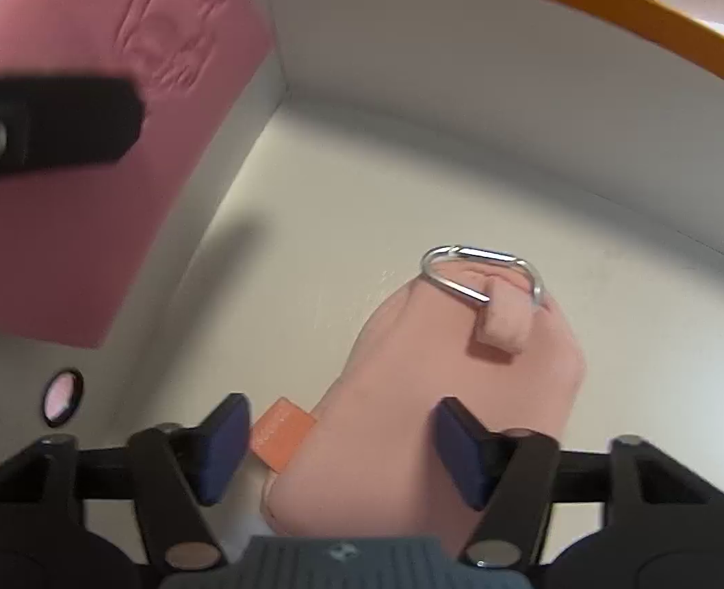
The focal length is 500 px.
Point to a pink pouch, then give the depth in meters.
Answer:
(422, 393), 0.165 meters

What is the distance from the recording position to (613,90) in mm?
170

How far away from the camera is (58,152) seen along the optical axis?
0.258ft

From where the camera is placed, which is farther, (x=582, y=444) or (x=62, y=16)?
(x=582, y=444)

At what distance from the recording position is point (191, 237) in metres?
0.223

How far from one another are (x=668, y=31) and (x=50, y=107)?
7.02 inches

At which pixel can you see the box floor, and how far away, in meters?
[326, 235], 0.233 meters

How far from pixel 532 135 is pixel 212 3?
0.158 m

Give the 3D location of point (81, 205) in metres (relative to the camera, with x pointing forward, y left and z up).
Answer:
(0.100, 0.062, 0.020)

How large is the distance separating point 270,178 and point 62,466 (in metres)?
0.190

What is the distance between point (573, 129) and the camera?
0.658ft

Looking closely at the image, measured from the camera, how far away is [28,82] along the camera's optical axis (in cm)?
6.7

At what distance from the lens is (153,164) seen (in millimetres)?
116

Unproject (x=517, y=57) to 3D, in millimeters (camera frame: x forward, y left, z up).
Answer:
(178, -61, 92)

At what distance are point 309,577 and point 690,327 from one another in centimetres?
23.0

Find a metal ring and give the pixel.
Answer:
(480,273)

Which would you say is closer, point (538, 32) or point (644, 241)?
point (538, 32)

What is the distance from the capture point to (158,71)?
10.6 centimetres

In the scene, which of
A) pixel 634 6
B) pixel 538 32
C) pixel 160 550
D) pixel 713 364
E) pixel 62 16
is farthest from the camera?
pixel 713 364

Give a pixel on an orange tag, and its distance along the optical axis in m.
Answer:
(282,434), 0.164 m

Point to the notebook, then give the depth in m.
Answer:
[91, 224], 0.105 m

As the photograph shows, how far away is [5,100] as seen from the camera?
0.062 m
